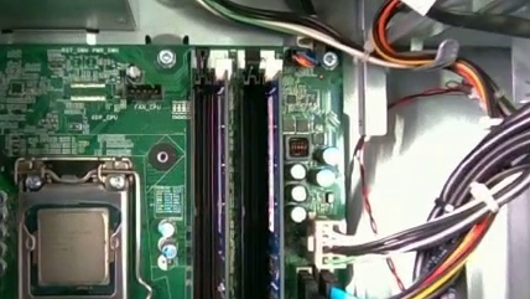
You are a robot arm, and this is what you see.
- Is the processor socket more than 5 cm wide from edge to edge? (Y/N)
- N
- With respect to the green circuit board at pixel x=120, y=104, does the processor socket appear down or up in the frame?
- down
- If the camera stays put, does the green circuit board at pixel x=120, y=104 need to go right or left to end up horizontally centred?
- right
